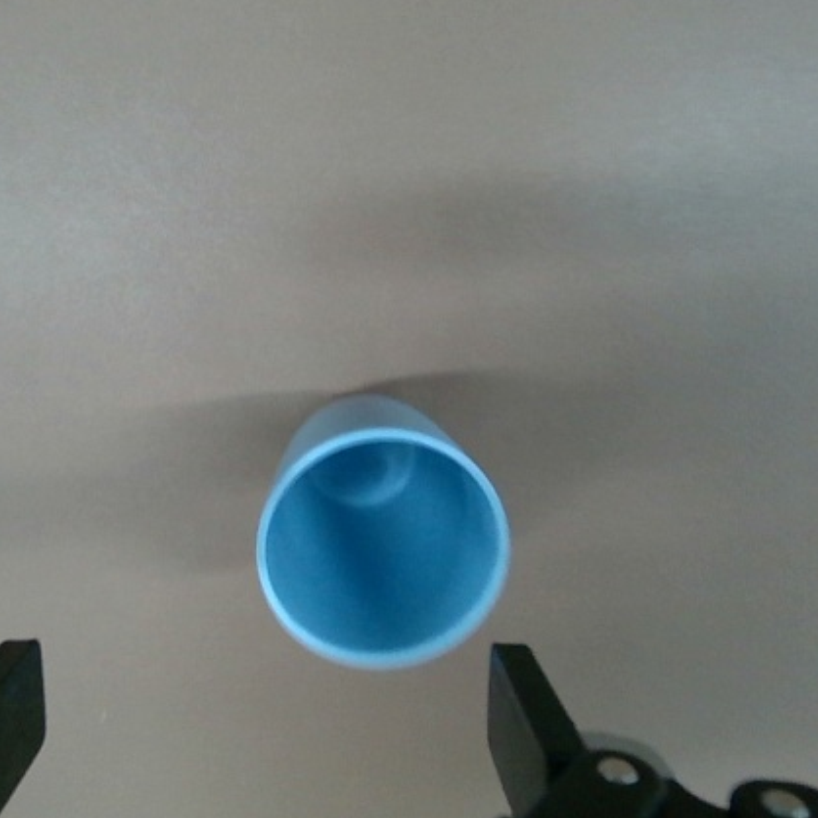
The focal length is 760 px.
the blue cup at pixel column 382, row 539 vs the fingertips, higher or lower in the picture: higher
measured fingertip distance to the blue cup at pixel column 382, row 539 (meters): 0.138
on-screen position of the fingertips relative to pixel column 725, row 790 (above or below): above
